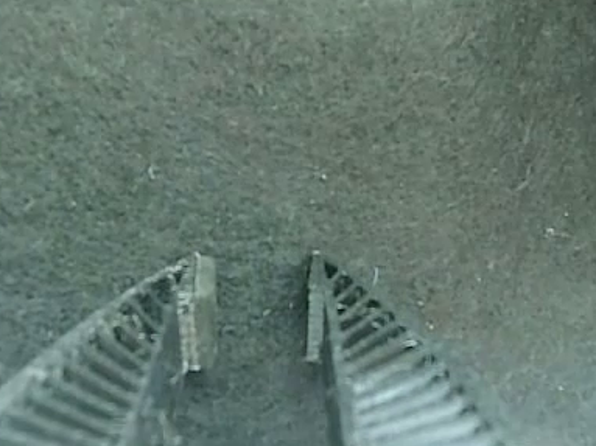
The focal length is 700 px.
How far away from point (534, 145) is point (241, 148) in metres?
0.057

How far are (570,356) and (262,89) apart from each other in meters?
0.078

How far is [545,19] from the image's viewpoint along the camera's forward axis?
134 mm

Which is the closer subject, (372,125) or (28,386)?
(28,386)

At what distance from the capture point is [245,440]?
135 millimetres

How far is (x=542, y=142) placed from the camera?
0.137 metres

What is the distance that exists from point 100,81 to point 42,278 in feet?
0.121

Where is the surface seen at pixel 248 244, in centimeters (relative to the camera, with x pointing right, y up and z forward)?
(-0.9, -0.4, 13.1)

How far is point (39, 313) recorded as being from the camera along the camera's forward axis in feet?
0.413

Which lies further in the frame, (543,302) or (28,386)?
(543,302)

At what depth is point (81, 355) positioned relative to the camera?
10.4cm

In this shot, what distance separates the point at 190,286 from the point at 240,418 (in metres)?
0.030

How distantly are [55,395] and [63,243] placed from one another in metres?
0.036

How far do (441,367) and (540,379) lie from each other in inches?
1.69

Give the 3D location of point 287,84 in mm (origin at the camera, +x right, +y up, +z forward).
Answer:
(-2, 26, 129)

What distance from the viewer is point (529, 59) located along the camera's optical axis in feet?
0.444

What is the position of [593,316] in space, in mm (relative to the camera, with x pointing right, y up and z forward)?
(57, -18, 140)

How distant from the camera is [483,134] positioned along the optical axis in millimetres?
135

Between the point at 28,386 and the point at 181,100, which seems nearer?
the point at 28,386

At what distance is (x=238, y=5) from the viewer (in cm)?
12.4

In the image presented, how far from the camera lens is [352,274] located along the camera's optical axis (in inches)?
5.25
